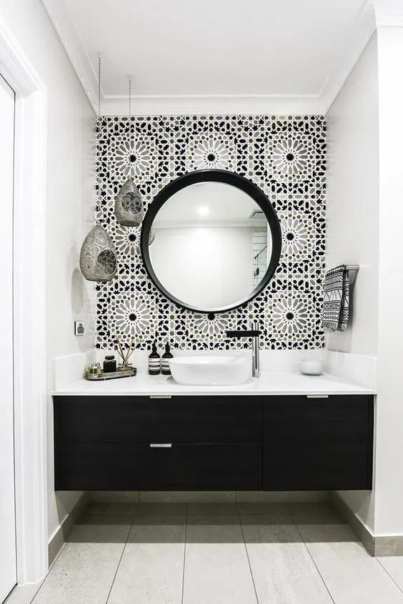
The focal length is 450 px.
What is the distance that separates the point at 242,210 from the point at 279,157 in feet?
1.40

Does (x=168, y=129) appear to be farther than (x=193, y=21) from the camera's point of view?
Yes

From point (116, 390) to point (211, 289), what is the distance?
983 mm

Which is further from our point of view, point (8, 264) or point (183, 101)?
point (183, 101)

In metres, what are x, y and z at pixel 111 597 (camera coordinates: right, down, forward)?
(-0.37, 1.21, 1.83)

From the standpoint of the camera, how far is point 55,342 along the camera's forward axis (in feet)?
7.09

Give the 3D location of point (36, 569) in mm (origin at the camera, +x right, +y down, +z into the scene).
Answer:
(-709, 1150, 1920)

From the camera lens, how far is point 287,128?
115 inches

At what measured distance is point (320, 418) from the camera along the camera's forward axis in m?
2.20

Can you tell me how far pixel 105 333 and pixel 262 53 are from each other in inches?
74.3

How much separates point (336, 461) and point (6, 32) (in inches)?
90.3

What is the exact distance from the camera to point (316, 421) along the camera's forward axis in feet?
7.21

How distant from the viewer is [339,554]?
7.07 feet

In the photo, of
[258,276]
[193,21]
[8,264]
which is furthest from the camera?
[258,276]

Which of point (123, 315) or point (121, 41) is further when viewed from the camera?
point (123, 315)

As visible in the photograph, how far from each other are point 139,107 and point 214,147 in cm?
55

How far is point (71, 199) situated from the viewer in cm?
243

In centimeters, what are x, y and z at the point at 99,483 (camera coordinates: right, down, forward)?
(-50, 89, 218)

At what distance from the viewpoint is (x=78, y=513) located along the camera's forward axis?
2.53 m

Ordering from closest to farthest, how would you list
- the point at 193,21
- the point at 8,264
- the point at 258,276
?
the point at 8,264 < the point at 193,21 < the point at 258,276

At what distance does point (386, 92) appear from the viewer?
7.03 ft

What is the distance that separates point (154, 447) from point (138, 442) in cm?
8

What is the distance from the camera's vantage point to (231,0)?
2043mm
